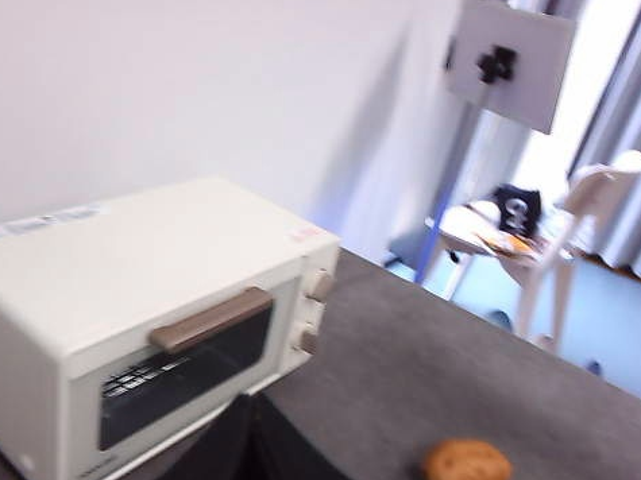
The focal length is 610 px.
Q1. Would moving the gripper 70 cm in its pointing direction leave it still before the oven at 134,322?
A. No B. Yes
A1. A.

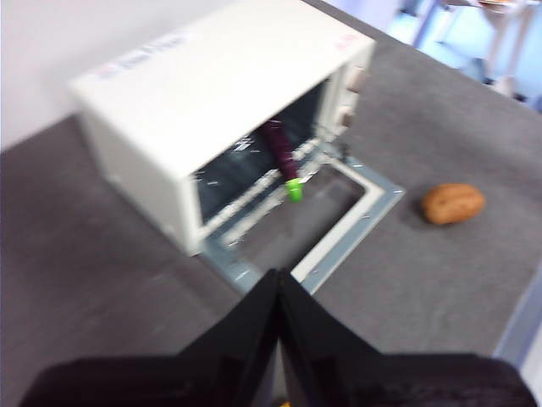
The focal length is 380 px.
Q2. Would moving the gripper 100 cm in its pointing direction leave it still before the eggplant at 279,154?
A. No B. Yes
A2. A.

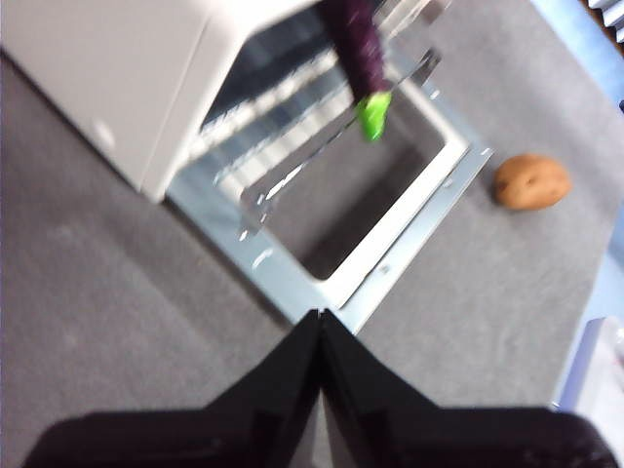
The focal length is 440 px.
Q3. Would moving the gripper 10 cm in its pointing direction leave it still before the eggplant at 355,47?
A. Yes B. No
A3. A.

